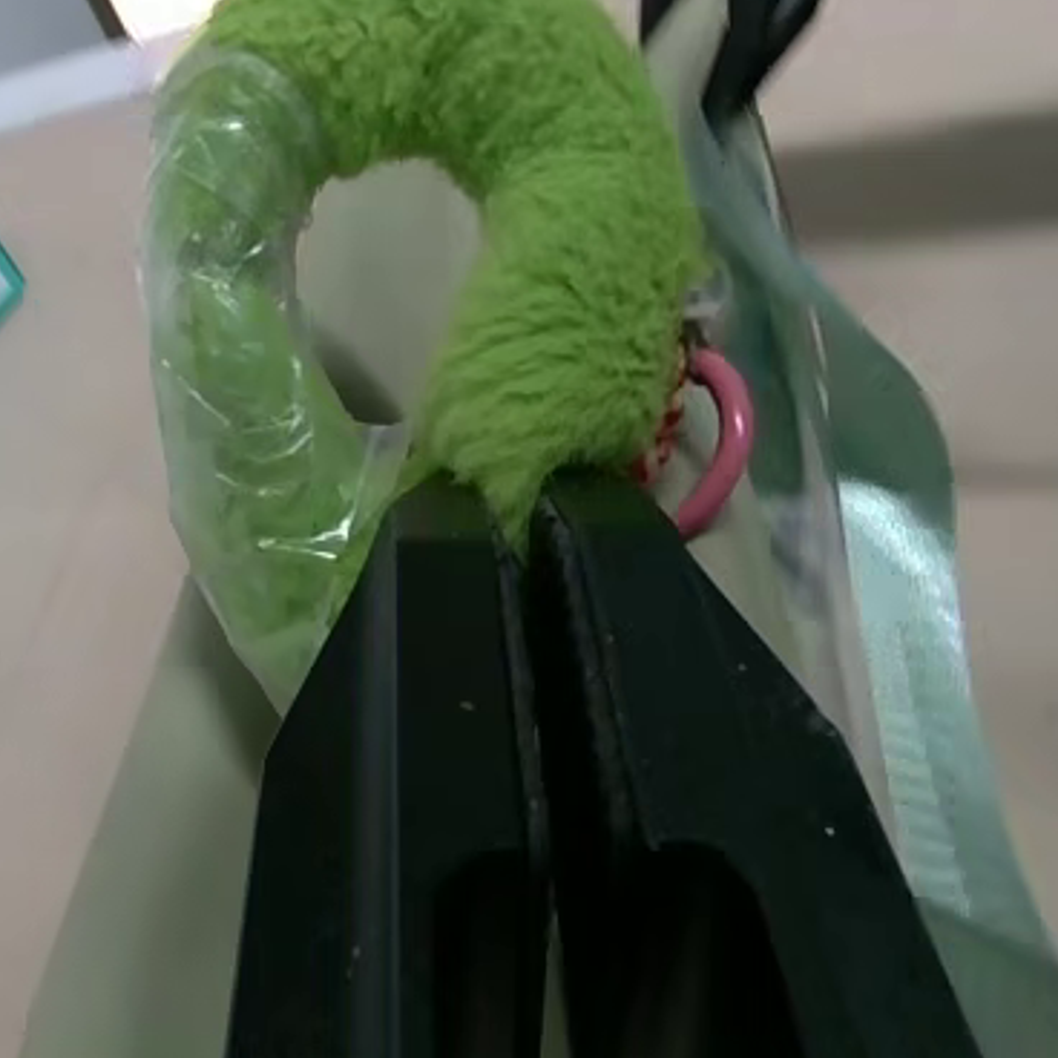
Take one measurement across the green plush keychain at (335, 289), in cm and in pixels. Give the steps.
Real size ~ 5.6 cm
Opposite edges: (159, 412), (645, 73)
Size in the image = sqrt((645 - 159)**2 + (412 - 73)**2) = 593 px
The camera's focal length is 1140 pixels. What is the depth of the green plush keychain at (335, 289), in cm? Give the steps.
Distance from the camera = focal length * real size / size in the image = 1140 * 5.6 / 593 = 10.8 cm
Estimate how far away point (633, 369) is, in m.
0.093
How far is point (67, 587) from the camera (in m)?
0.364
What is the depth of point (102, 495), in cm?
39.4
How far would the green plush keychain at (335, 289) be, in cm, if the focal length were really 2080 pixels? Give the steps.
Distance from the camera = focal length * real size / size in the image = 2080 * 5.6 / 593 = 19.6 cm
